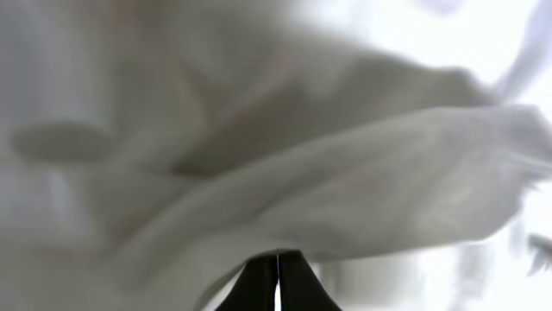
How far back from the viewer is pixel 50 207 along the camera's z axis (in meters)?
0.106

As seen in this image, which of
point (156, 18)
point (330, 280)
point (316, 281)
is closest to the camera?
point (316, 281)

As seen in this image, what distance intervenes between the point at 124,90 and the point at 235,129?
0.043 meters

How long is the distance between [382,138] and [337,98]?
0.027 metres

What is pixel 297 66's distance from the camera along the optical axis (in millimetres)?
105

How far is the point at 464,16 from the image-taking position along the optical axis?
10.5cm

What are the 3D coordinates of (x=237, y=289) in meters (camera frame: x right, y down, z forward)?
(-0.009, 0.030, 0.062)

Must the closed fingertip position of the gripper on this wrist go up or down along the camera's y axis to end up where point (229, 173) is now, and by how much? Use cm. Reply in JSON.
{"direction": "up", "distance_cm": 2.7}

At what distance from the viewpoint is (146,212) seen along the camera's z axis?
0.108 metres

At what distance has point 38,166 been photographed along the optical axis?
0.104 metres

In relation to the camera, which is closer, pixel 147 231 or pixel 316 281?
pixel 316 281

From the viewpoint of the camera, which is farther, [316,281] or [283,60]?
[283,60]

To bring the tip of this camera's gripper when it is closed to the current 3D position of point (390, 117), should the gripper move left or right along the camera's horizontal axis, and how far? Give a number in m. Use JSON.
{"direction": "right", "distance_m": 0.048}

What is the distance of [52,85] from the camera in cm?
9.9

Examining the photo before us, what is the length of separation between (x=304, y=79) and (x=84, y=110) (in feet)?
0.271

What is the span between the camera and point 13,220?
4.10 inches

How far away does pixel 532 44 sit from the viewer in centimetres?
10.8

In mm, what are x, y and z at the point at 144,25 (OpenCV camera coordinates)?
(-47, -46, 98)

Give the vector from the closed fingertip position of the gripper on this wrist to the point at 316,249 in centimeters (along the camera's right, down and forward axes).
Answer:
(1.7, 0.4, 1.8)

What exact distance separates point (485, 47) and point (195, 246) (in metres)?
0.138

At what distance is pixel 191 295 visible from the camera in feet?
0.356

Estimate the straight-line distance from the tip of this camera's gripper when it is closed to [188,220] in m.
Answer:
0.037

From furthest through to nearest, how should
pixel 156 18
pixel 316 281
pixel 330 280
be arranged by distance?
pixel 330 280 → pixel 156 18 → pixel 316 281

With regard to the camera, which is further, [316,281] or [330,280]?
[330,280]

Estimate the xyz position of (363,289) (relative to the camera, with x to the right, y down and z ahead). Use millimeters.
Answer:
(36, 56, 116)

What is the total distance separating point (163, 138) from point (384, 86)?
8.9 cm

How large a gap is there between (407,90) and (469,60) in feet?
0.085
